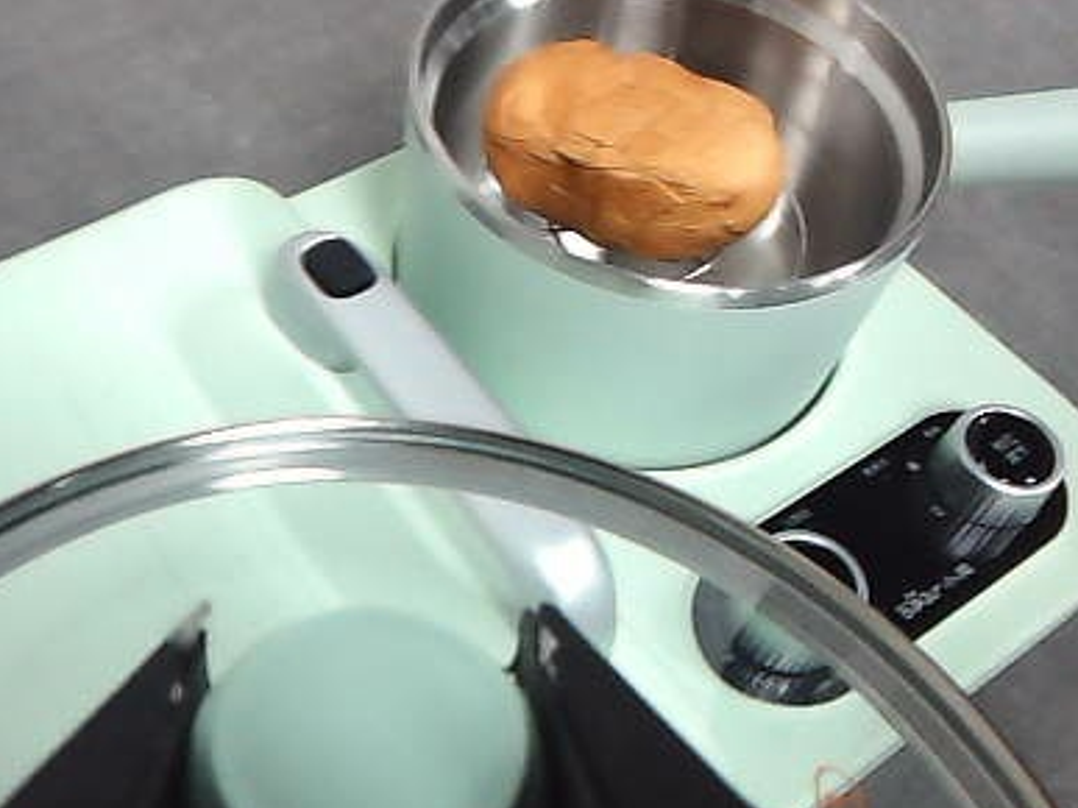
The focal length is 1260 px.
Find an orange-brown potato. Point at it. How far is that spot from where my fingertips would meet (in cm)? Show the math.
Where the fingertips would meet: at (376, 659), depth ≈ 12.3 cm
Orange-brown potato: at (636, 149), depth ≈ 37.0 cm
Ahead = object depth − fingertip depth = 37.0 − 12.3 = 24.7 cm
Right of the fingertips ≈ 7.8 cm
Down from the fingertips ≈ -9.0 cm
Straight-line distance = √(ahead² + right² + down²) = √(24.7² + 7.8² + (-9.0)²) = 27.4 cm
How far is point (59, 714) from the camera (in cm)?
29.3
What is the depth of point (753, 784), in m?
0.330
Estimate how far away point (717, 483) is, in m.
0.389
